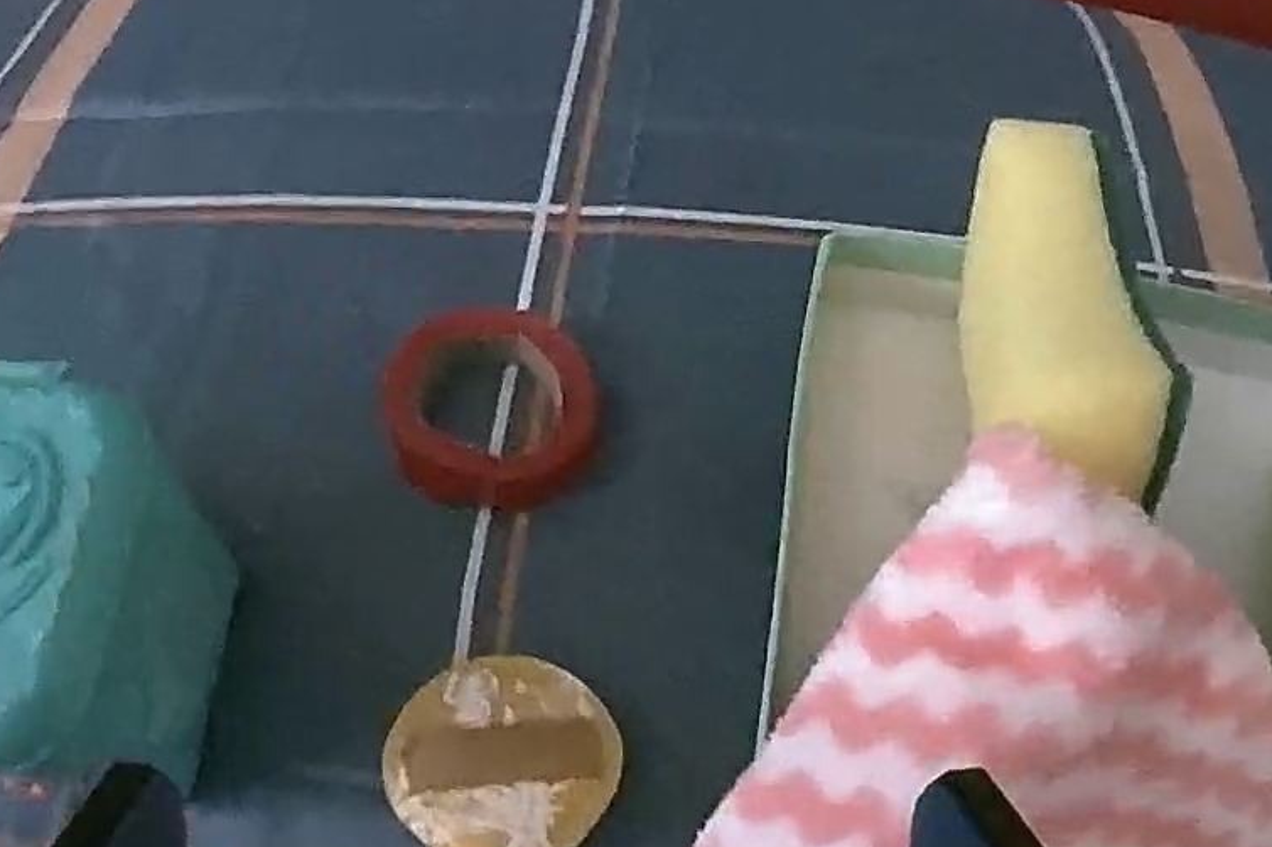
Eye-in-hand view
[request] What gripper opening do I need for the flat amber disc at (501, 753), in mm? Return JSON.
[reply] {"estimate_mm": 50}
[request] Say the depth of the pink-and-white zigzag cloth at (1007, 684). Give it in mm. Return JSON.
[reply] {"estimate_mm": 159}
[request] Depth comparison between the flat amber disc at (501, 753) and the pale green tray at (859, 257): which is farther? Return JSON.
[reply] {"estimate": "pale green tray"}
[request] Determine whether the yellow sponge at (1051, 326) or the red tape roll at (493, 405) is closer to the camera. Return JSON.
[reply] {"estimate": "yellow sponge"}
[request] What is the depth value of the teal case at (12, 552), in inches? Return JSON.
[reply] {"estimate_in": 7.0}
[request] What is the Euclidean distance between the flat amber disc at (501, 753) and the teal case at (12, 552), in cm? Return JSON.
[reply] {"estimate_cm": 11.1}
